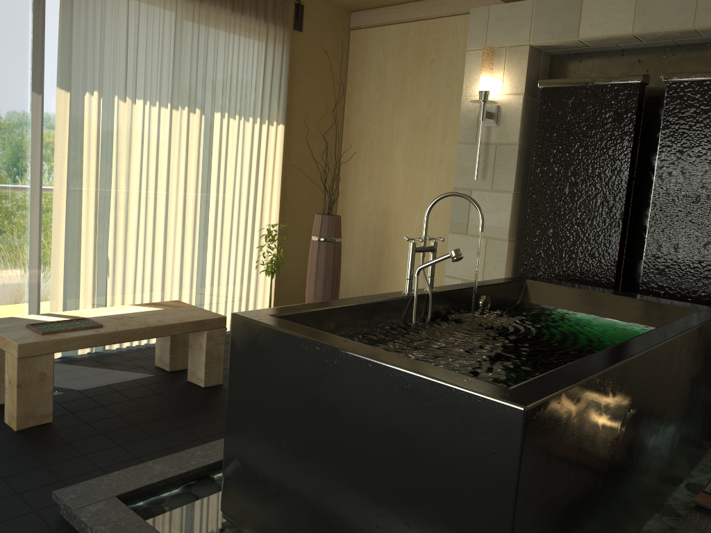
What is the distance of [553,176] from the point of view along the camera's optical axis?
3795 millimetres

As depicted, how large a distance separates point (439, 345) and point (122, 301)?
98.8 inches

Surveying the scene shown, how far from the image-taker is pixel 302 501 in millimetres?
1857

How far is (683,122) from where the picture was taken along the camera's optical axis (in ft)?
10.8

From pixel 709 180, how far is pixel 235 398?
106 inches

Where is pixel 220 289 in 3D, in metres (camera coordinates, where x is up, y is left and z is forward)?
(-0.24, 1.00, 4.57)

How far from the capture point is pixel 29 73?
3.60 meters

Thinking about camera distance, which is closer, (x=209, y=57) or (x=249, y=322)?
(x=249, y=322)

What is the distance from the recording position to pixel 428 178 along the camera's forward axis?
479 centimetres

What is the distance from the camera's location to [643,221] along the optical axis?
372cm

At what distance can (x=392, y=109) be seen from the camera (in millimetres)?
4994

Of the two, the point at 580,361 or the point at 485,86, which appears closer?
the point at 580,361

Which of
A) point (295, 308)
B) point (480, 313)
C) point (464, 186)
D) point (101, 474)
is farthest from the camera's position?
point (464, 186)

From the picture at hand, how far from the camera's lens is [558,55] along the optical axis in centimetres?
404

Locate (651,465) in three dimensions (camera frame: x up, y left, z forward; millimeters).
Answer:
(-757, -1076, 2238)

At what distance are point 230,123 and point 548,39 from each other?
2221 millimetres

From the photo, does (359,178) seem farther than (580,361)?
Yes

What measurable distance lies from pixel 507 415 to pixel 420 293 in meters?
1.36

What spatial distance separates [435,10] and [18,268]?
3415mm

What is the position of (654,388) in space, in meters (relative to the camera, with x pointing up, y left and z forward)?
(-0.45, -1.03, 2.12)

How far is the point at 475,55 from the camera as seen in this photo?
4.10 meters

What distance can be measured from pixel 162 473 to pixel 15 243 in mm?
2095

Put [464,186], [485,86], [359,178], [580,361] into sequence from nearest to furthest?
[580,361] < [485,86] < [464,186] < [359,178]
